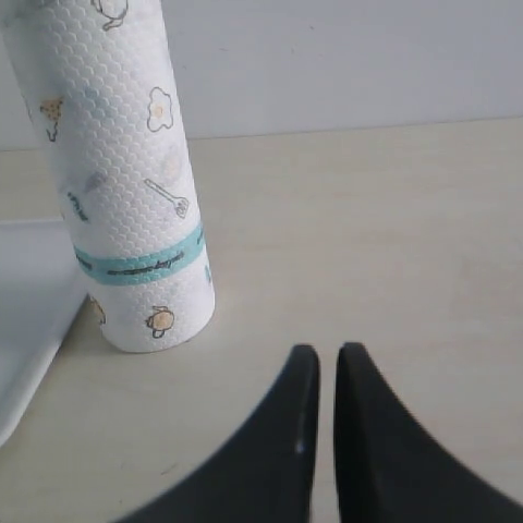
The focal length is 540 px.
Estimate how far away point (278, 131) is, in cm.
67.9
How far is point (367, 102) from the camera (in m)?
0.662
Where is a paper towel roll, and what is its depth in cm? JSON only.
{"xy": [122, 185], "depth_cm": 30.5}
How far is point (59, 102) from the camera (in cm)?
28.0
